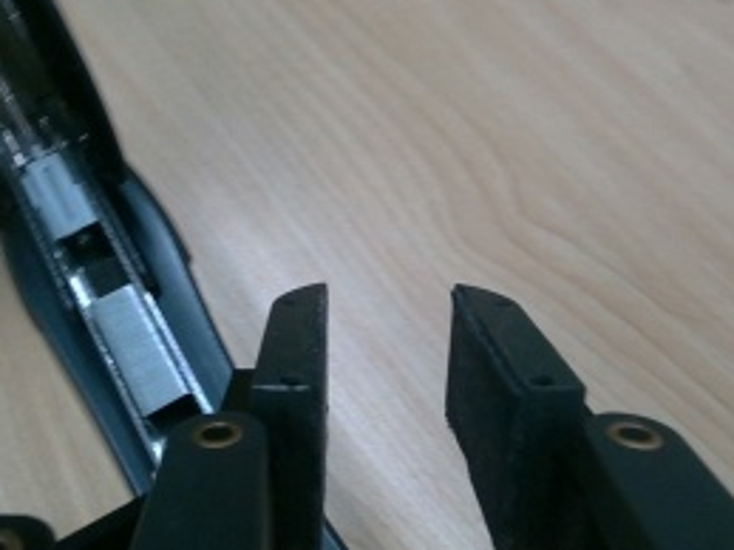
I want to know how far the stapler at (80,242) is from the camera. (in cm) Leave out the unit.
16.6
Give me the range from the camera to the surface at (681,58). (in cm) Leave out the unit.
27.0
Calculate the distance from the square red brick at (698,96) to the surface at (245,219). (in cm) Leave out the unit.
Not in this picture
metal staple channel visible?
Yes
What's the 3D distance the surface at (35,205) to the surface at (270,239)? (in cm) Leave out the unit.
7.6
